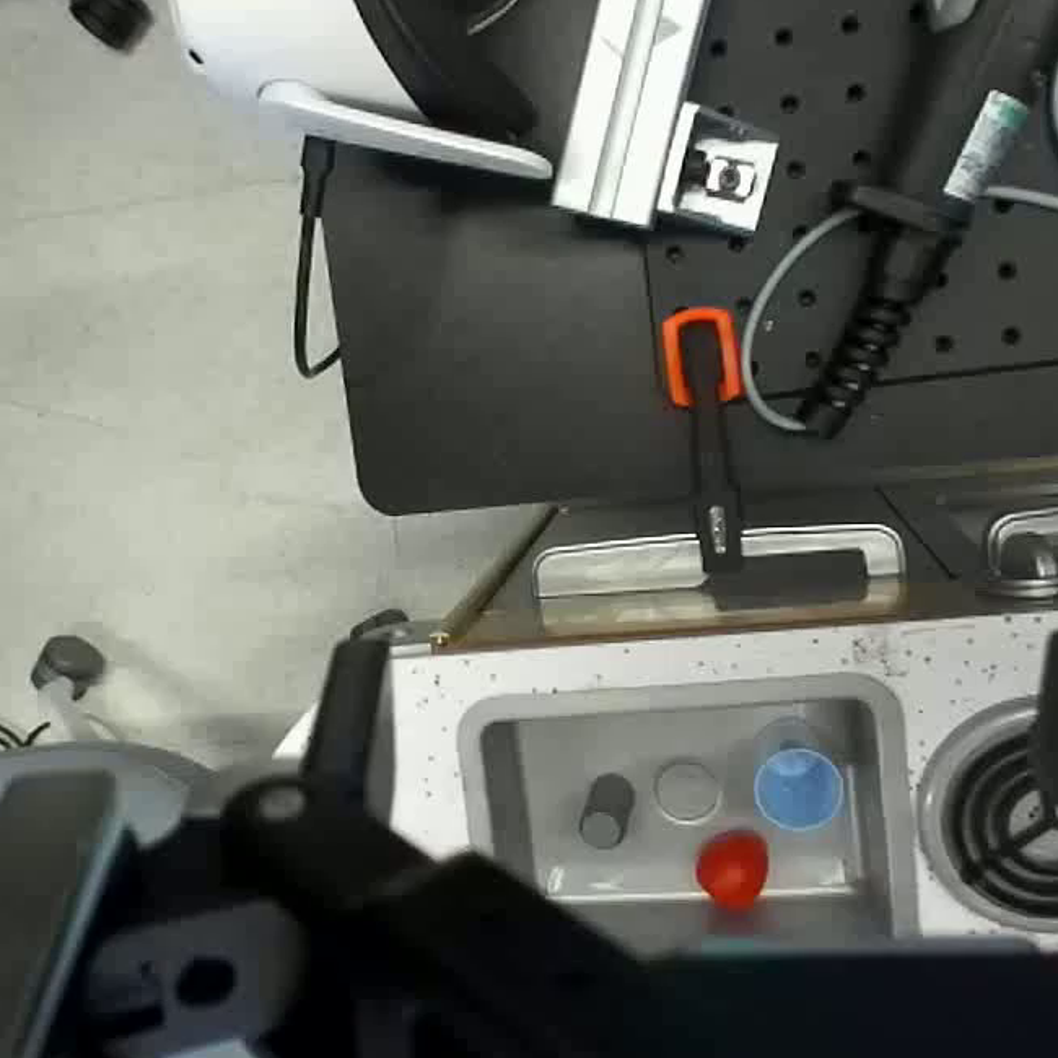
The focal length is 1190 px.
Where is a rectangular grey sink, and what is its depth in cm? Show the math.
Pixel: (673, 703)
Endpoints: (470, 833), (910, 805)
Size in the image = √((910 − 470)² + (833 − 805)²) = 441 px
True size ≈ 25.6 cm
Depth = focal length × true size ÷ size in the image = 1190 × 25.6 ÷ 441 = 69.1 cm
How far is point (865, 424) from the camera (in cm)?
50.2
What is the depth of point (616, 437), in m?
0.528
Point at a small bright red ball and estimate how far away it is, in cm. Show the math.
Pixel: (731, 871)
Endpoints: (731, 830), (731, 912)
Size in the image = 912 − 830 = 82 px
True size ≈ 5.0 cm
Depth = focal length × true size ÷ size in the image = 1190 × 5.0 ÷ 82 = 72.6 cm
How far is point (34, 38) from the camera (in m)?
1.264
